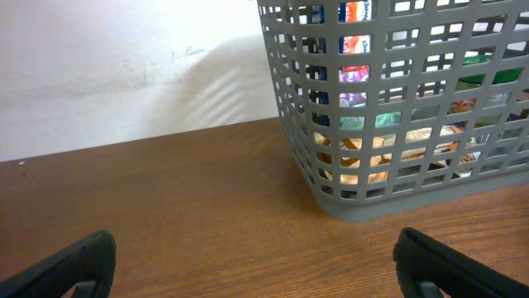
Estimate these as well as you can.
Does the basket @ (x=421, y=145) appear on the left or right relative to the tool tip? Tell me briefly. My answer: right.
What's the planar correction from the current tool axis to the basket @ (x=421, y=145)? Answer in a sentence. Move the gripper 15.5 centimeters to the right and 4.0 centimeters down.
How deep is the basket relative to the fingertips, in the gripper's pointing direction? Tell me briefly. Approximately 16.8 centimeters.
